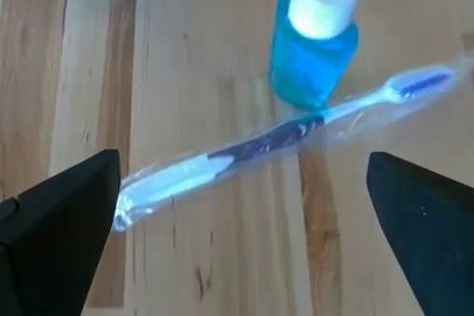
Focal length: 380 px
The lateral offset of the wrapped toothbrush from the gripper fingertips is 3 cm to the right.
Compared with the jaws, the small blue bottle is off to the right.
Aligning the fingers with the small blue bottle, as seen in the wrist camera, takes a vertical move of 3 cm up.
